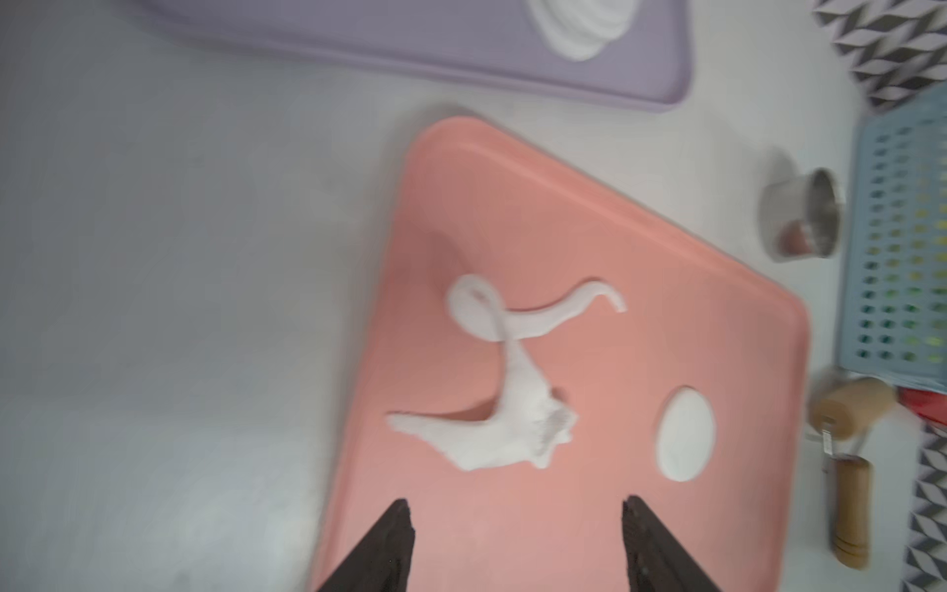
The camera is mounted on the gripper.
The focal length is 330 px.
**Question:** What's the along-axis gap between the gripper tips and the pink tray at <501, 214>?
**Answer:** 13.4 centimeters

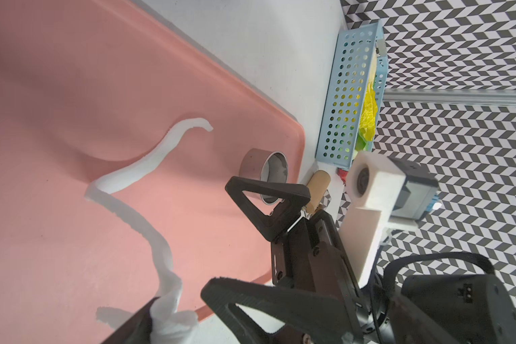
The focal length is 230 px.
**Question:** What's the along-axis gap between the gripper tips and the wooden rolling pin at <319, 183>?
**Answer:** 37.8 centimeters

